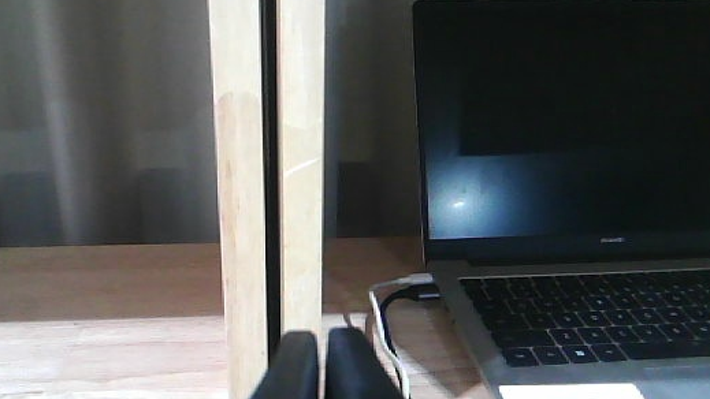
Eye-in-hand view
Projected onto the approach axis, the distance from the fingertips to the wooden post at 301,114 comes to 0.155 m.
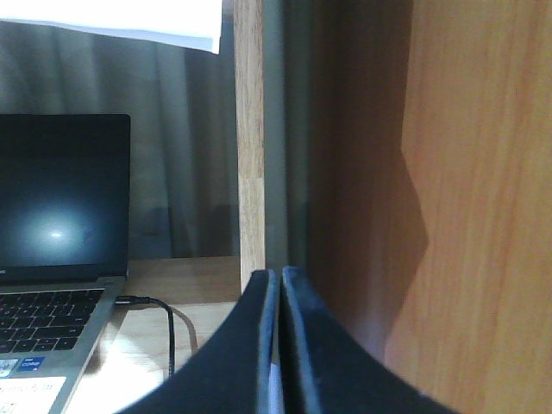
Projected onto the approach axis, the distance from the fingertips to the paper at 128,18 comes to 0.114 m.
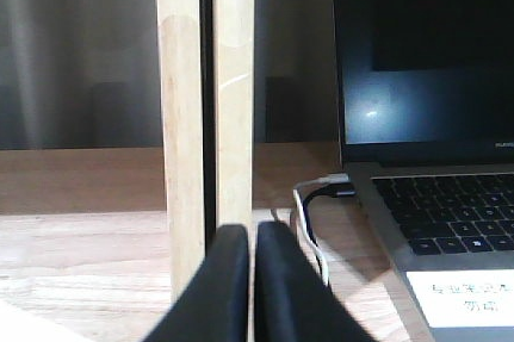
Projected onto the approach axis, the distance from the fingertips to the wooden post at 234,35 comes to 0.155 m.
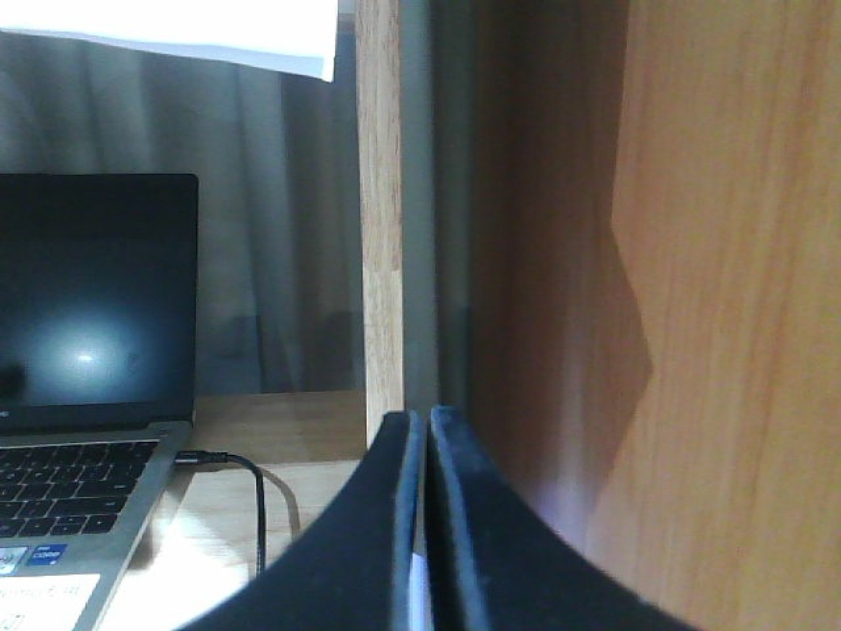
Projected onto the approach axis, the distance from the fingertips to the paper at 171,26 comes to 0.111 m.
